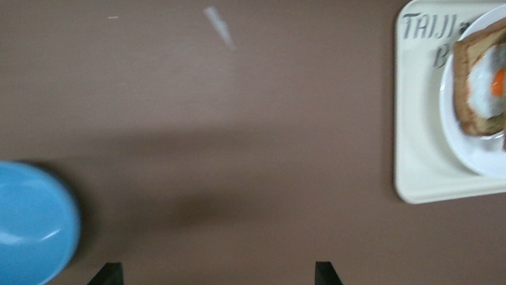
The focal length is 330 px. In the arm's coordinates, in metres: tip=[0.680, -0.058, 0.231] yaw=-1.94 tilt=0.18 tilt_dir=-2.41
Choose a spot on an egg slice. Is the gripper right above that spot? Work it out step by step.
Egg slice: at (486, 77)
Going straight down, the gripper lands at: (201, 167)
Error right in the picture ≈ 0.339 m
Error up in the picture ≈ 0.099 m
Picture right, in the arm's axes = (cos(yaw), sin(yaw)) = (cos(-1.94), sin(-1.94)) = (-0.361, -0.933)
Picture up, in the arm's axes = (-sin(yaw), cos(yaw)) = (0.933, -0.361)
Move = error right · picture right + error up · picture up = 0.339 · (-0.361, -0.933) + 0.099 · (0.933, -0.361) = (-0.030, -0.352) m
Goal = tip + move = (0.680, -0.058) + (-0.030, -0.352) = (0.650, -0.410) m
Length of the move = √((-0.030)² + (-0.352)²) = 0.353 m
Lined up (within 0.02 m)? 0.353 ≥ 0.02, so no
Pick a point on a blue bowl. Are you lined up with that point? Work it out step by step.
Blue bowl: at (24, 220)
Going straight down, the gripper lands at: (201, 167)
Error right in the picture ≈ -0.194 m
Error up in the picture ≈ -0.043 m
Picture right, in the arm's axes = (cos(yaw), sin(yaw)) = (cos(-1.94), sin(-1.94)) = (-0.361, -0.933)
Picture up, in the arm's axes = (-sin(yaw), cos(yaw)) = (0.933, -0.361)
Move = error right · picture right + error up · picture up = -0.194 · (-0.361, -0.933) + (-0.043) · (0.933, -0.361) = (0.030, 0.197) m
Goal = tip + move = (0.680, -0.058) + (0.030, 0.197) = (0.710, 0.139) m
Length of the move = √(0.030² + 0.197²) = 0.199 m
Lined up (within 0.02 m)? 0.199 ≥ 0.02, so no
